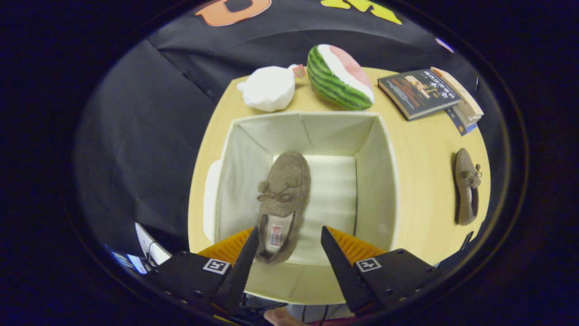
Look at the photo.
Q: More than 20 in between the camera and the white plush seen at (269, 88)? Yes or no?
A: no
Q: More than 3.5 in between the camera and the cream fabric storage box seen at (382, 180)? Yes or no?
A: yes
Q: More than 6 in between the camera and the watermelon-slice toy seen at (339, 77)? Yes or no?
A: yes
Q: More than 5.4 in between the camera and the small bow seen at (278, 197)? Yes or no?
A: yes
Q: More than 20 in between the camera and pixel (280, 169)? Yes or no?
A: no
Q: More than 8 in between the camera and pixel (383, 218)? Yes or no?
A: no
